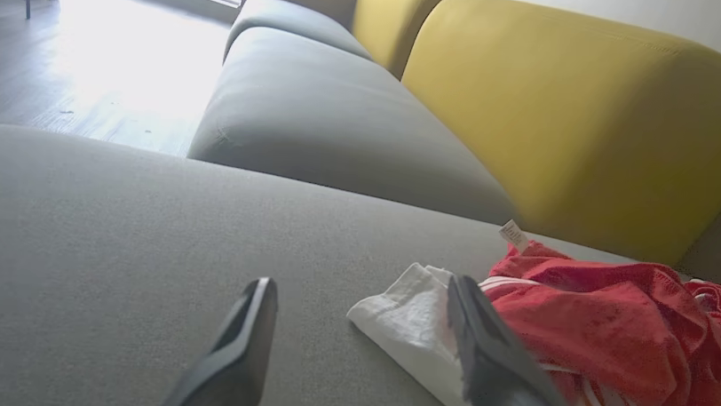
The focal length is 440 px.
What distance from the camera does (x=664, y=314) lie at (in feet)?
0.972

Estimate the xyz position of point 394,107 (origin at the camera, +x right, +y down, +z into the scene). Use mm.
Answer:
(79, -223, 1036)

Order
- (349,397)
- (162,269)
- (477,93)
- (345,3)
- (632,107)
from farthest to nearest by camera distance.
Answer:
(345,3), (477,93), (632,107), (162,269), (349,397)

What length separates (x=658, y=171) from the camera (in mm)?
707

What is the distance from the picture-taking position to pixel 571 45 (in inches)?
32.68

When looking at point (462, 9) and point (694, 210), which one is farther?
point (462, 9)

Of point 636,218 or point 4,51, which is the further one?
point 4,51

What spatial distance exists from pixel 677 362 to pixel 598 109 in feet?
1.812

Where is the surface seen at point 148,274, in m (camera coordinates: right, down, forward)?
(-0.136, 0.046, 0.276)

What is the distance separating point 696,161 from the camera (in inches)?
27.60

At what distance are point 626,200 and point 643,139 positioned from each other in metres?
0.105

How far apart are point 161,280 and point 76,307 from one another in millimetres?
50

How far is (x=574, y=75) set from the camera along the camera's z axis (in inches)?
31.10

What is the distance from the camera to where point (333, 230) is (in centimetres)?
39.5

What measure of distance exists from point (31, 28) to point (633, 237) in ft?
7.231

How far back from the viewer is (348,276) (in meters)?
0.339

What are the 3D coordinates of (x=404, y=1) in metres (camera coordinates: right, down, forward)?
(0.168, -0.779, 1.713)

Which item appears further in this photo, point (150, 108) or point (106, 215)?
point (150, 108)

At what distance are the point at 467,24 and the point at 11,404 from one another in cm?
127.8

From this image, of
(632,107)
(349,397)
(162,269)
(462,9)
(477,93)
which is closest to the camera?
(349,397)

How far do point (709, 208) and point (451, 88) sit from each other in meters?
0.662

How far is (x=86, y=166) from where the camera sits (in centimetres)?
37.2

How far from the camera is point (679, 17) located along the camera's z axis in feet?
3.168
